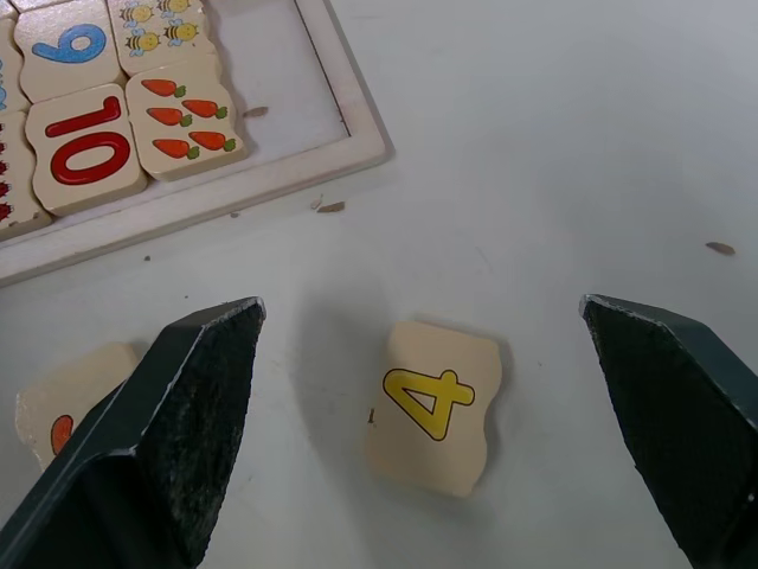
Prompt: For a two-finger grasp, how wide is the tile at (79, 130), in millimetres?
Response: Roughly 26 mm

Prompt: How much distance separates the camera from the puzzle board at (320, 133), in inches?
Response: Roughly 5.3 in

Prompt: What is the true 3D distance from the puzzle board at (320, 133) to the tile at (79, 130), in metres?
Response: Roughly 0.068 m

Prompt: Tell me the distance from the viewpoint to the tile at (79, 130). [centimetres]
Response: Roughly 13.0 cm

